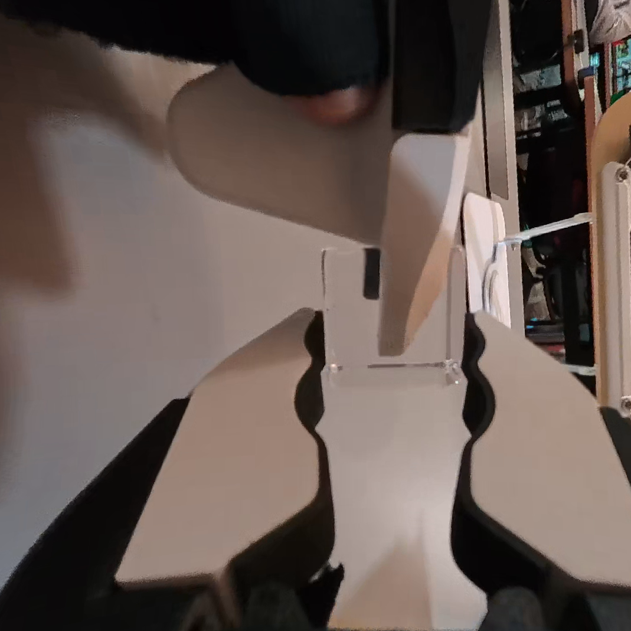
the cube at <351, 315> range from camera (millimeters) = 124
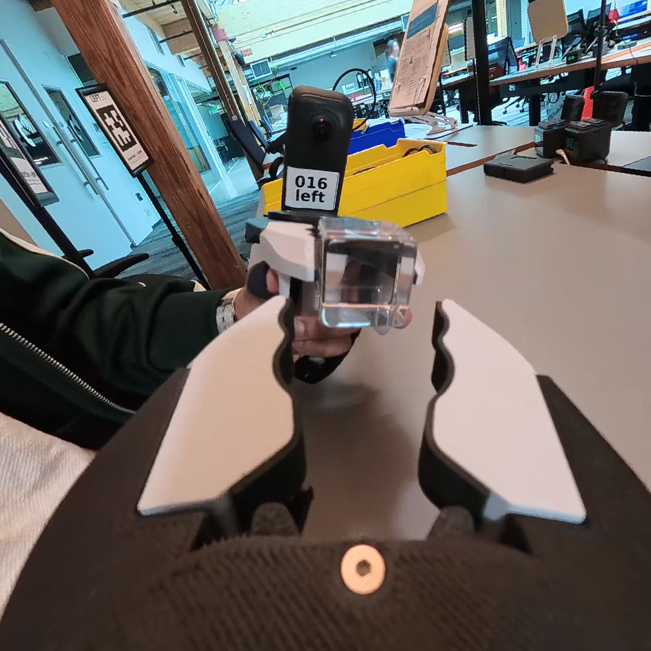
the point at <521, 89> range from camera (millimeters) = 2500
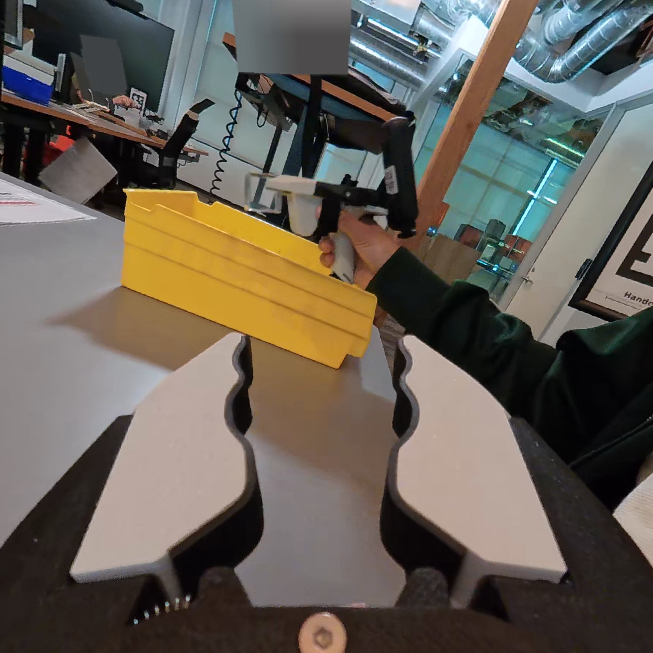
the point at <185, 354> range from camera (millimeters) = 370
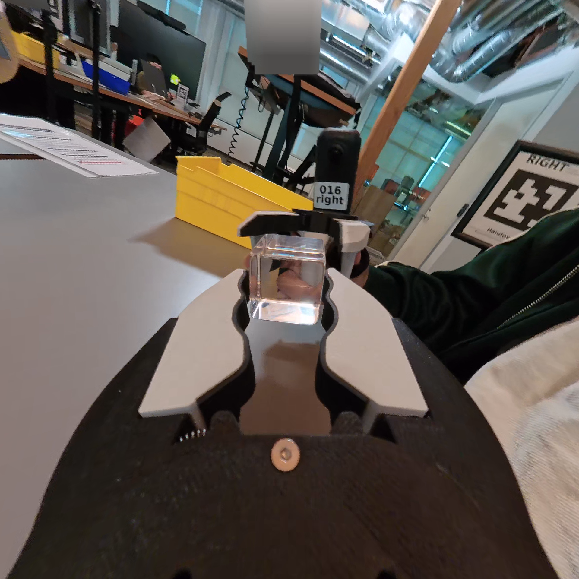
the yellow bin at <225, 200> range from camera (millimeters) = 417
